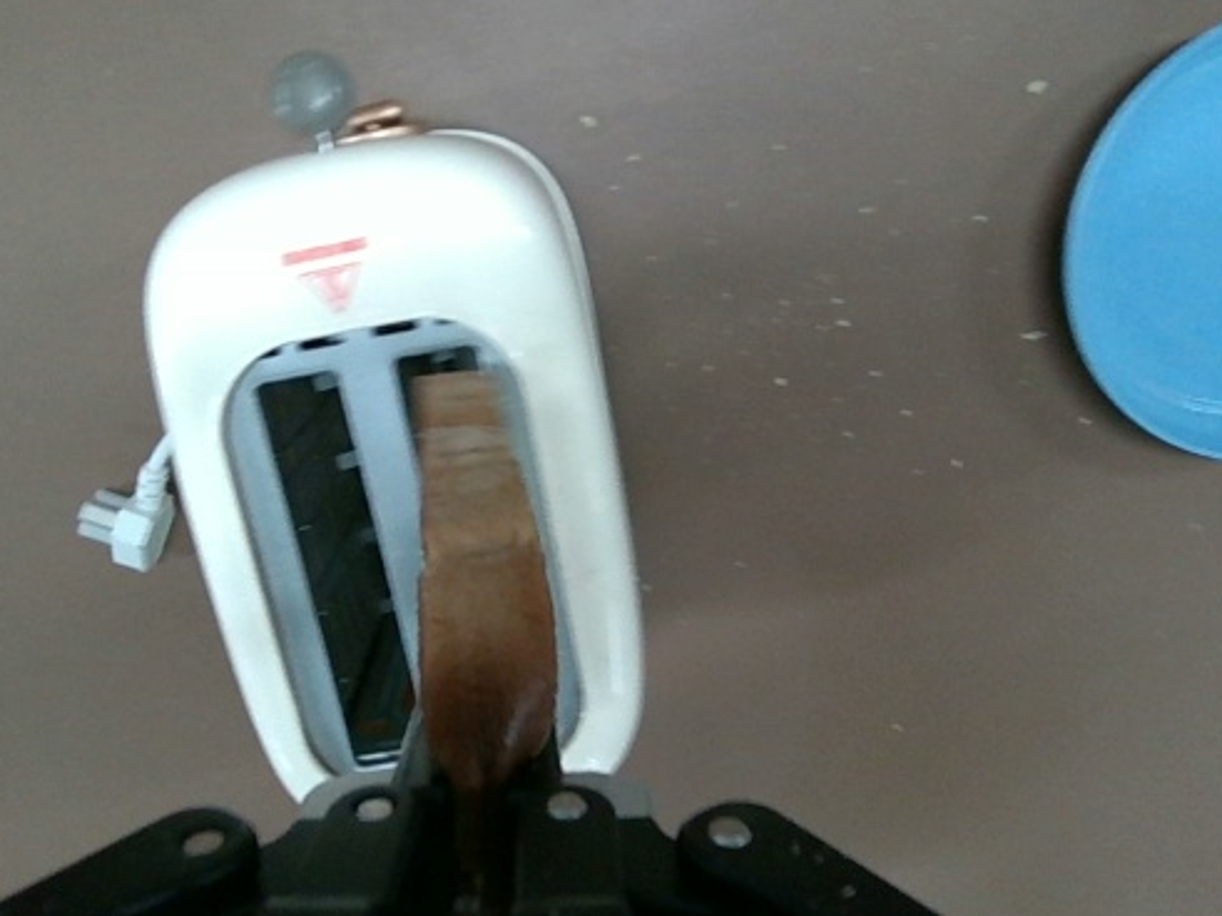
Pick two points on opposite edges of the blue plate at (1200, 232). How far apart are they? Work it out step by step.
True size ≈ 18.0 cm
Edges: (1199, 38), (1199, 451)
Size in pixels = 451 − 38 = 413 px
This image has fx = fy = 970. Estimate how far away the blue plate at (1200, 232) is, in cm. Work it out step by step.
Depth = focal length × true size / size in pixels = 970 × 18.0 / 413 = 42.3 cm
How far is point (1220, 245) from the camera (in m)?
0.427
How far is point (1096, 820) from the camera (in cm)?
49.7
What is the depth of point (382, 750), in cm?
30.4
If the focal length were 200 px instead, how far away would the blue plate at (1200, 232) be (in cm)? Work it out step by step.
Depth = focal length × true size / size in pixels = 200 × 18.0 / 413 = 8.7 cm
